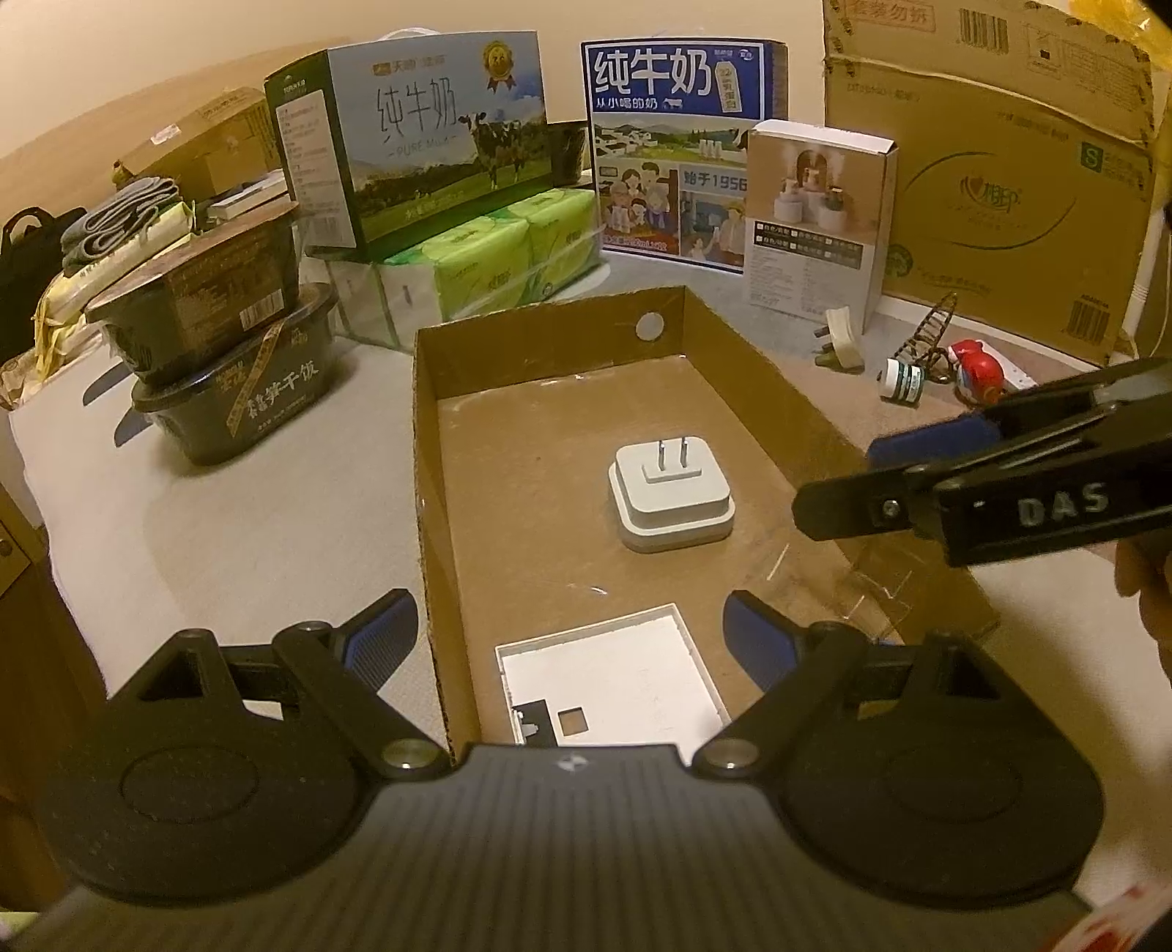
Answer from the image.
Query: The camera defines the axes x right, y down, z forward. What's the position of the white plug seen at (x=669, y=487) relative to it in cm?
Result: [5.2, 1.3, 28.6]
